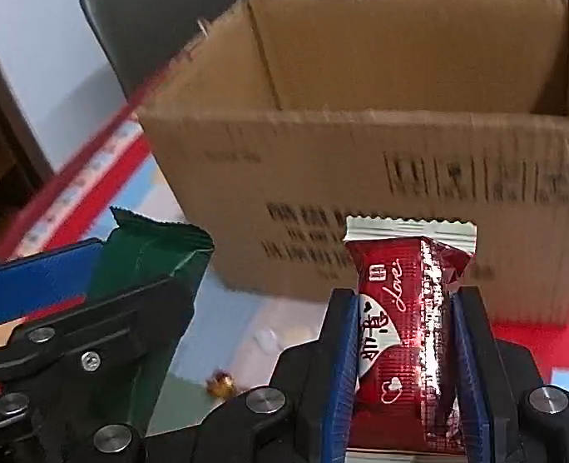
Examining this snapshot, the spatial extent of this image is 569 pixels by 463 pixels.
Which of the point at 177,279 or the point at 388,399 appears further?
the point at 177,279

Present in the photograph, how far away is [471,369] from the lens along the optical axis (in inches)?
3.27

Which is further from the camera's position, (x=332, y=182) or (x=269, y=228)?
(x=269, y=228)

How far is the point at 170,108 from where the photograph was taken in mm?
287

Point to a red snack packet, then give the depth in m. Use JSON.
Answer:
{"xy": [408, 341], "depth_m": 0.103}

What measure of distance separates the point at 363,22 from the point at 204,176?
0.15m

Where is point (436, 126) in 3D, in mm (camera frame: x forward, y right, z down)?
(191, 59, -41)

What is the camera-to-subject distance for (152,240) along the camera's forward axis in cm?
15.9

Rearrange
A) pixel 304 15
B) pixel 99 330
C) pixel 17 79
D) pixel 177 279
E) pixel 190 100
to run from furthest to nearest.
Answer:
pixel 17 79 > pixel 304 15 > pixel 190 100 > pixel 177 279 > pixel 99 330

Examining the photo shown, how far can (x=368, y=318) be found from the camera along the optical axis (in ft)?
0.35

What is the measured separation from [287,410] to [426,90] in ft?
1.01

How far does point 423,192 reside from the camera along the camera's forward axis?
221 mm

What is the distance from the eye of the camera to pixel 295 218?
10.63 inches

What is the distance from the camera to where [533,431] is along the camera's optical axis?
0.07 metres

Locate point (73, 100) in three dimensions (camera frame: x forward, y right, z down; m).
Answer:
(1.113, -0.509, -0.284)

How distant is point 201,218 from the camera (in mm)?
306

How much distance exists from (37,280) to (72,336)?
0.06m

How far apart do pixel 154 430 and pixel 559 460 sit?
288mm
